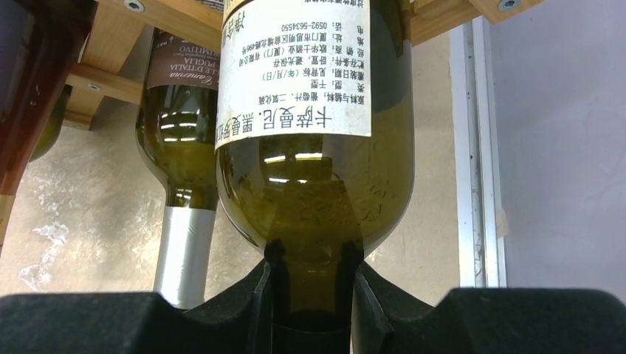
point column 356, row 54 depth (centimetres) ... 9
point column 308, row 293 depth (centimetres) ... 10
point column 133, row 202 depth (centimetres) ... 28
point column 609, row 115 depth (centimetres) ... 19
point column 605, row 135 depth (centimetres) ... 19
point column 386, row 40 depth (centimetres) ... 10
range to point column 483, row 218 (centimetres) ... 28
